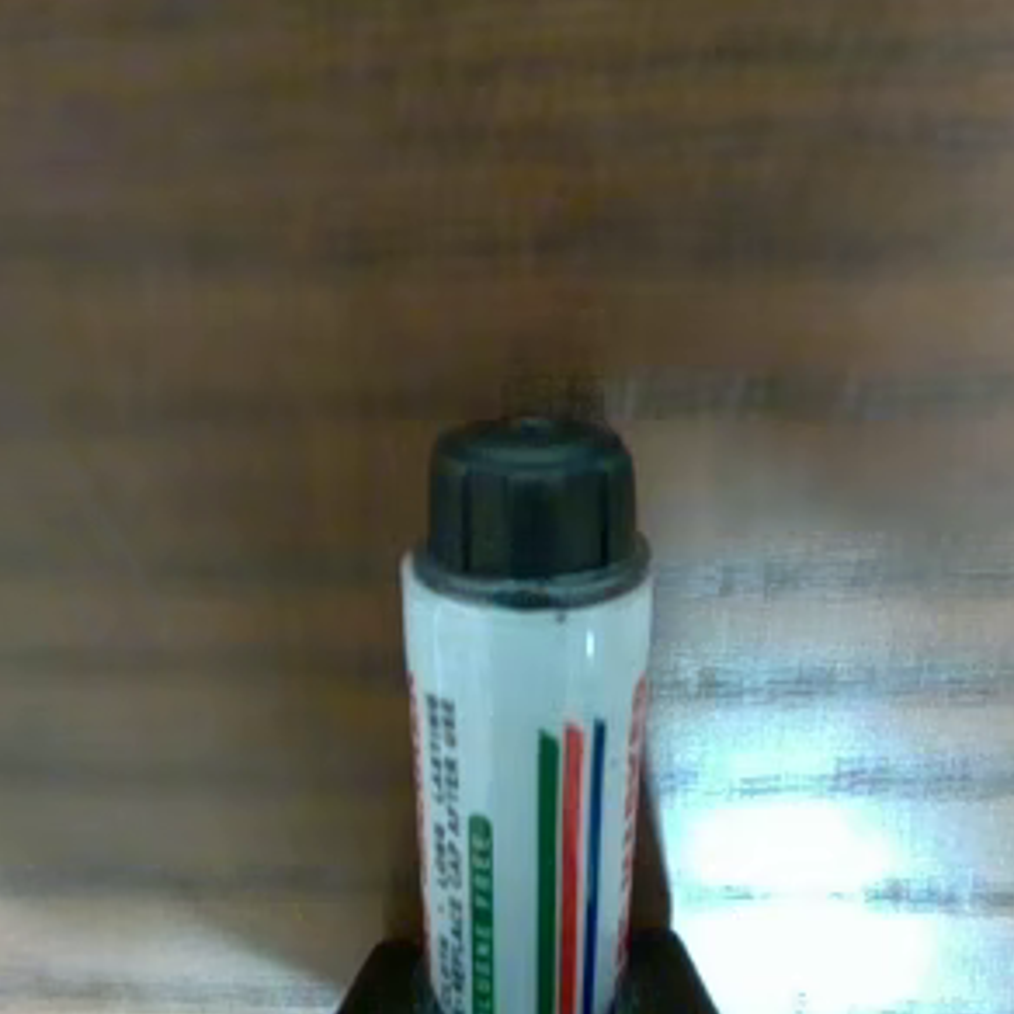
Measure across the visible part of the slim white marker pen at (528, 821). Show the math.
Physical size ≈ 1.4 cm
Opposite edges: (421, 821), (633, 821)
Apparent size = 633 − 421 = 212 px
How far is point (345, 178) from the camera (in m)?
0.071
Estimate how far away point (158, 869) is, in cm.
9.3
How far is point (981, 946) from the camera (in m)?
0.095
